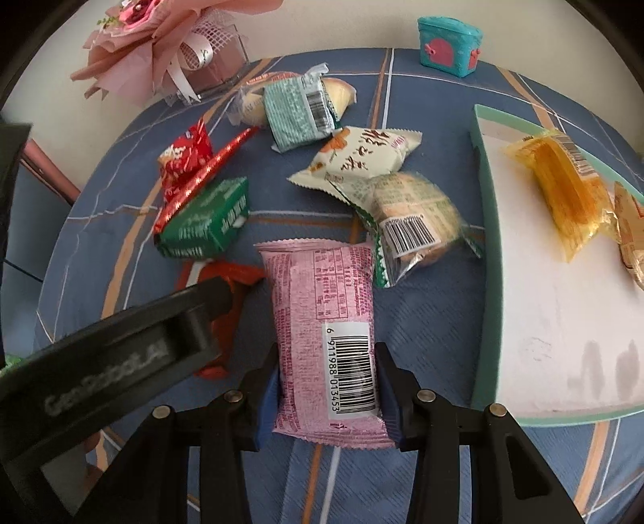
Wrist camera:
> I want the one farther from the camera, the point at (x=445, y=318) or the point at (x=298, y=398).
The point at (x=445, y=318).
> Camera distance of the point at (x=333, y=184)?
0.150m.
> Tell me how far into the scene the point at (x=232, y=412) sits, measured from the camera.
0.066m.
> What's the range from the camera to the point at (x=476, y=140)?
0.145m.
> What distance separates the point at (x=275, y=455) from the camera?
0.111m.
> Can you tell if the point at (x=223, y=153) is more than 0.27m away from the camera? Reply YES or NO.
NO.
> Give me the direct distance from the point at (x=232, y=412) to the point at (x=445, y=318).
0.113m.
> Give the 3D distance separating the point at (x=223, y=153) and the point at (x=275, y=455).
0.199m.
